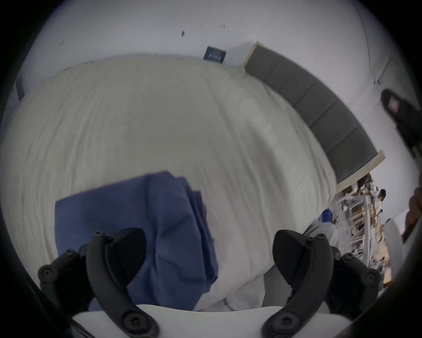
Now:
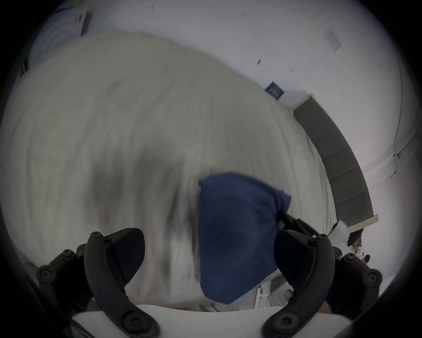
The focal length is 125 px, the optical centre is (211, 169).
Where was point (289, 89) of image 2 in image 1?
[231, 46]
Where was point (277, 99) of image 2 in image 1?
[221, 62]
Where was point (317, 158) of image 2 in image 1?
[285, 106]
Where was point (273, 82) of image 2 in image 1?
[209, 47]
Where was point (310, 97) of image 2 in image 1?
[257, 45]
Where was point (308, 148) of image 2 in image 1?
[268, 98]
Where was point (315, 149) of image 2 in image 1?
[280, 97]
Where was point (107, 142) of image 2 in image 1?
out of view
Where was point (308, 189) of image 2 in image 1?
[272, 149]
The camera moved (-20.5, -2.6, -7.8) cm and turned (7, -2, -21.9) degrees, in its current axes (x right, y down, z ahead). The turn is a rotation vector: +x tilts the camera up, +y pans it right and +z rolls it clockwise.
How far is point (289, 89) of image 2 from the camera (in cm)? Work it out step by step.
Match in image 1: (231, 46)
Lens distortion: too large to triangulate
Estimated depth: about 87.7 cm
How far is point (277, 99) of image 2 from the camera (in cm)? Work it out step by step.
Match in image 1: (221, 62)
Lens distortion: too large to triangulate
Estimated depth: about 99.3 cm
